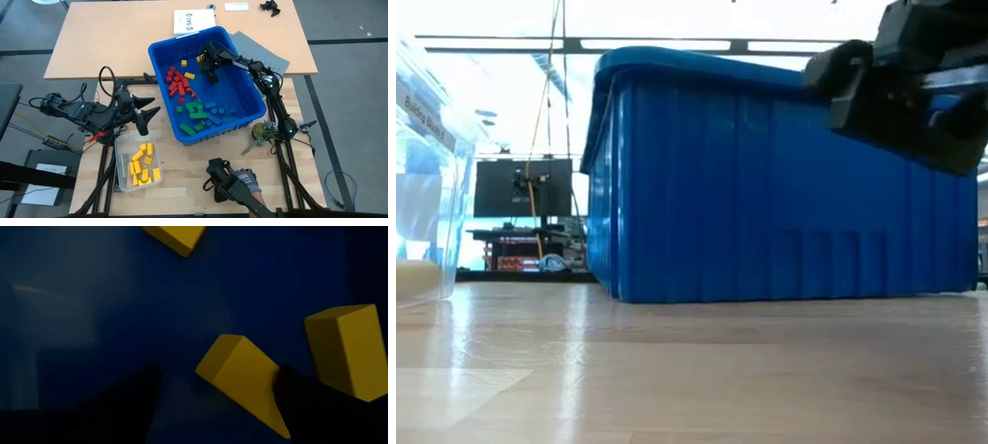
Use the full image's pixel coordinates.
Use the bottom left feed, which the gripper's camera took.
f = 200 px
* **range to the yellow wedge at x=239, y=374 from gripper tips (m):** 0.017
